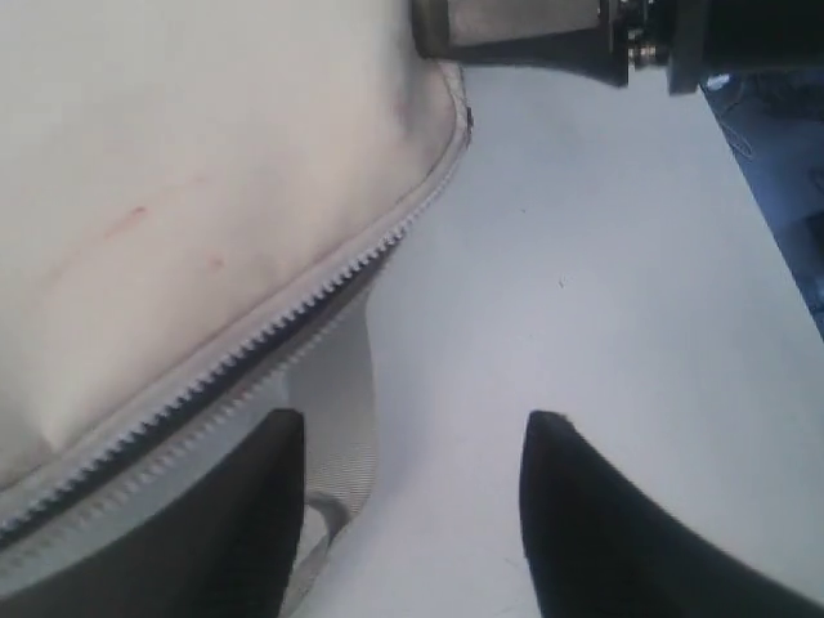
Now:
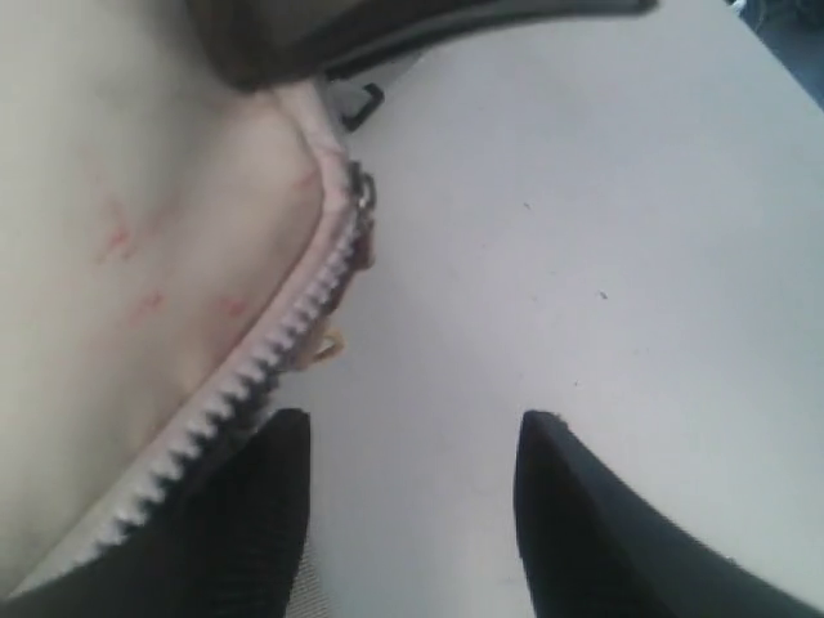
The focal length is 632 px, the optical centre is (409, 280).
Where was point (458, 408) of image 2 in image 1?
[451, 332]
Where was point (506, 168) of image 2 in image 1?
[509, 180]
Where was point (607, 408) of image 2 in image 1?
[543, 356]
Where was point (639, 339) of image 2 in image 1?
[573, 318]
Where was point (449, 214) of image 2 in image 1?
[466, 203]
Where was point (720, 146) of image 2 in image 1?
[658, 200]
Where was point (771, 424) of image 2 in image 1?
[647, 395]
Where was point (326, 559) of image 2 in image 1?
[360, 398]
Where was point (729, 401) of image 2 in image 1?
[622, 373]
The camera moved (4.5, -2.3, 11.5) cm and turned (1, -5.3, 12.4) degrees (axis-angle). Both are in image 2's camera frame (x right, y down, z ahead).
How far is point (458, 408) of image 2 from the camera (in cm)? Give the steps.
Same point in image 1: (451, 332)
Lens distortion: small
Corrected for the turn = (451, 332) rotated by (-1, 5.3, -12.4) degrees = (521, 327)
Shift in y = 327 - 408 = -81 px
Pixels from centre = 327 - 280 = 47 px
Depth = (focal length × move down - pixels from centre × move ahead) / shift = (632 × (-2.3) - 47 × 11.5) / (-81) = (-1453.6 - 540.5) / (-81) = -1994.1 / (-81) = 24.6 cm
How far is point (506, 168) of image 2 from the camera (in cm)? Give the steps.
Same point in image 1: (509, 180)
Lens distortion: small
Corrected for the turn = (509, 180) rotated by (-1, 5.3, -12.4) degrees = (546, 164)
Shift in x = 546 - 506 = 40 px
Pixels from centre = 546 - 409 = 137 px
Depth = (focal length × move right - pixels from centre × move ahead) / shift = (632 × 4.5 - 137 × 11.5) / 40 = (2844 - 1575.5) / 40 = 1268.5 / 40 = 31.7 cm
